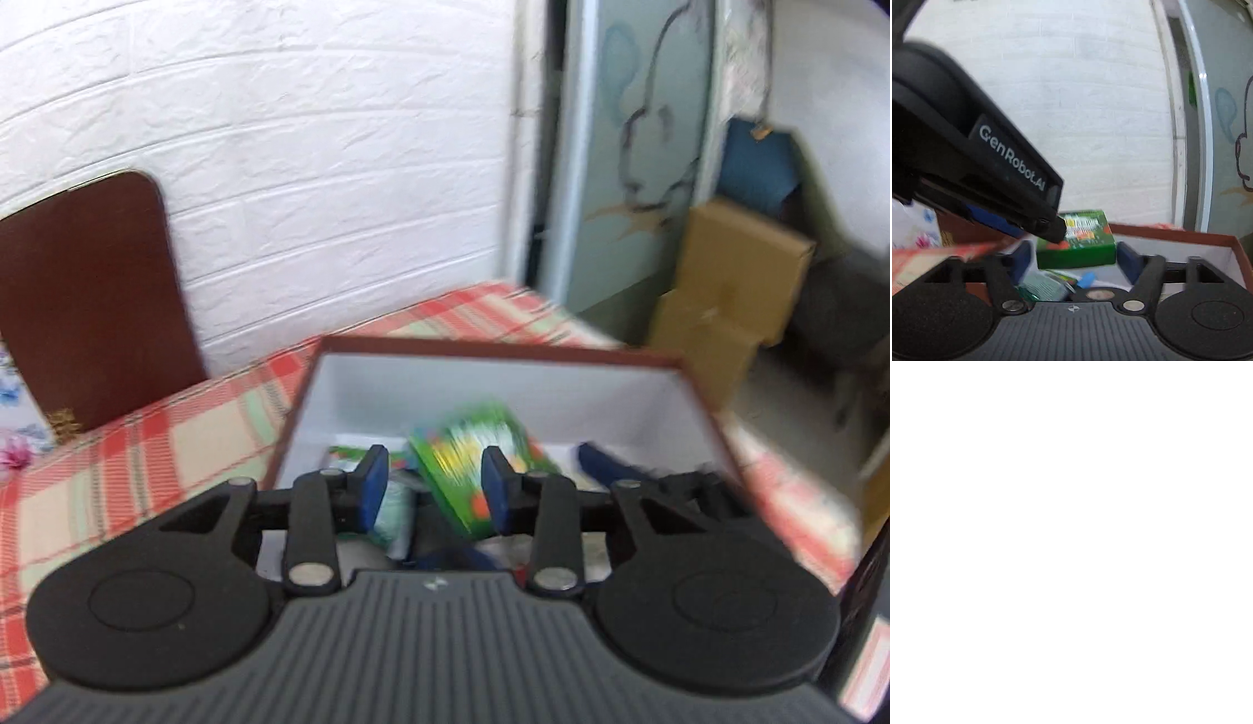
Please estimate how far the open brown storage box near (501, 348) lies from the red plaid tablecloth near (140, 446). (in centimetres) Tell me briefly.
Answer:
About 31.8 centimeters, straight-line.
How far is point (628, 228) from where the picture was taken, in centimetres? Answer in a sentence.
Answer:
It's 83.6 centimeters away.
Point (654, 294) and point (657, 505): distance, in centimetres? Tell me briefly.
Answer:
Just about 125.7 centimeters.
How far does point (257, 147) lie from the point of view of this shot, in centimetres? Tell me briefly.
Answer:
33.6 centimeters.
Farther one, point (399, 653) or the red plaid tablecloth near (140, 446)? Answer in a sentence.
Answer:
The red plaid tablecloth near (140, 446) sits farther back.
Give me the range from the camera to the open brown storage box near (501, 348). (in centimetres) Answer in a sentence.
Answer:
It's roughly 27.8 centimeters from the lens.
At what distance from the camera does point (235, 76) appear, in centimetres? Tell me briefly.
Answer:
Somewhere near 28.3 centimeters.
